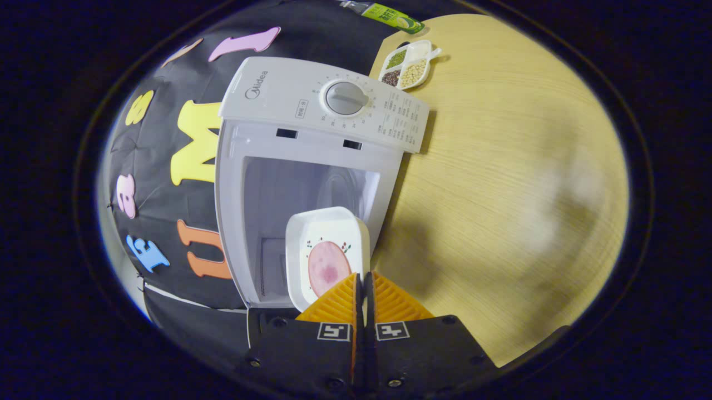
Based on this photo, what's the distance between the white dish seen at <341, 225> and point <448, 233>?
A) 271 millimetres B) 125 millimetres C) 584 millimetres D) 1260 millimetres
B) 125 millimetres

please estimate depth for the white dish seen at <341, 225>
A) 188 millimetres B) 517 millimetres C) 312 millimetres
A) 188 millimetres

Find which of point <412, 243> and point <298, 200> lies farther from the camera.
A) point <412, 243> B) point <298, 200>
B) point <298, 200>

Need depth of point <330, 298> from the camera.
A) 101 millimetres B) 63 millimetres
A) 101 millimetres

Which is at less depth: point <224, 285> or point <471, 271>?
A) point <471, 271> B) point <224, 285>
A) point <471, 271>

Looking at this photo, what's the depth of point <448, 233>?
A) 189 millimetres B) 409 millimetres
A) 189 millimetres

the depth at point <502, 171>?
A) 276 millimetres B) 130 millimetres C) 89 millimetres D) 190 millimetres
B) 130 millimetres

